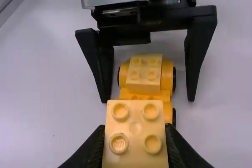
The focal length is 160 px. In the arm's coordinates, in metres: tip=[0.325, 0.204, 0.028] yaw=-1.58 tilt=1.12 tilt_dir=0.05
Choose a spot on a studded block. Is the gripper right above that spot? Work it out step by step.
Studded block: pixel (135, 115)
Spot straight below the gripper: (134, 133)
Gap right in the image: about 0.002 m
Gap up in the image: about 0.006 m
Image right, in the arm's axes = (cos(yaw), sin(yaw)) = (cos(-1.58), sin(-1.58)) = (-0.009, -1.000)
Image up, in the arm's axes = (-sin(yaw), cos(yaw)) = (1.000, -0.009)
Move = gap right * image right + gap up * image up = 0.002 * (-0.009, -1.000) + 0.006 * (1.000, -0.009) = (0.006, -0.002) m
New position = tip + move = (0.325, 0.204) + (0.006, -0.002) = (0.331, 0.202) m
Length of the move = sqrt(0.006^2 + (-0.002)^2) = 0.006 m
Lined up (within 0.02 m)? 0.006 < 0.02, so yes
